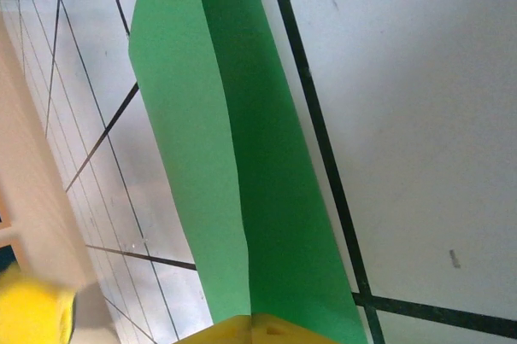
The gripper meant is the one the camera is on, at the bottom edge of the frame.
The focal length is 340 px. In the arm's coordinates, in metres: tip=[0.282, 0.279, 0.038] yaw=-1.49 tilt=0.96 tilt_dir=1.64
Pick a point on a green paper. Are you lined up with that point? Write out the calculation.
Green paper: at (206, 63)
Spot straight below the gripper: (288, 311)
Gap right in the picture ≈ -0.049 m
Gap up in the picture ≈ 0.066 m
Picture right, in the arm's axes = (cos(yaw), sin(yaw)) = (cos(-1.49), sin(-1.49)) = (0.081, -0.997)
Picture up, in the arm's axes = (-sin(yaw), cos(yaw)) = (0.997, 0.081)
Move = gap right × picture right + gap up × picture up = -0.049 × (0.081, -0.997) + 0.066 × (0.997, 0.081) = (0.062, 0.054) m
Target = tip + move = (0.282, 0.279) + (0.062, 0.054) = (0.344, 0.333) m
Length of the move = √(0.062² + 0.054²) = 0.082 m
Lined up (within 0.02 m)? 0.082 ≥ 0.02, so no
